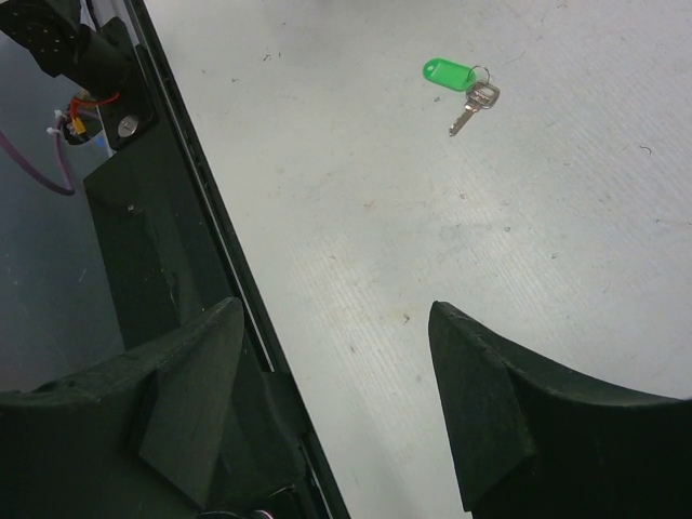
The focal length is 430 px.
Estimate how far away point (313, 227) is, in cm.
38.2
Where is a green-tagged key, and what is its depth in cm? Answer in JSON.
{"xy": [443, 72], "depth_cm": 36.9}
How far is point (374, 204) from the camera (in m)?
0.36
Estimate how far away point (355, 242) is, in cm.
36.3
